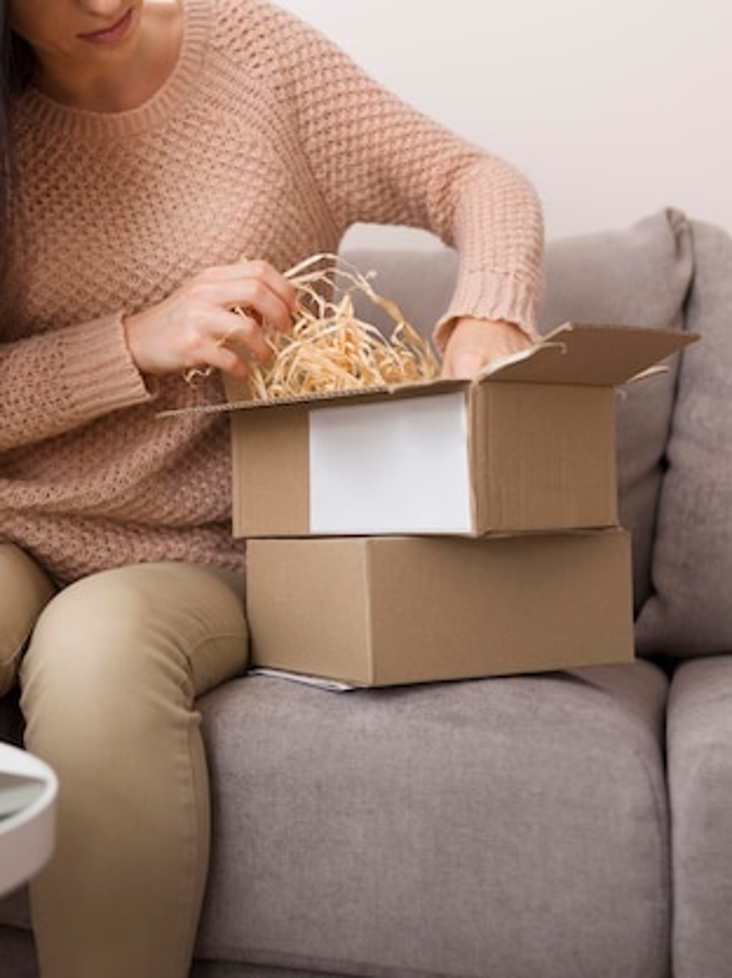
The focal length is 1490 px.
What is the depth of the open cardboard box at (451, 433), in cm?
111.4
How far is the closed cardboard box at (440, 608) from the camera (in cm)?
114.6
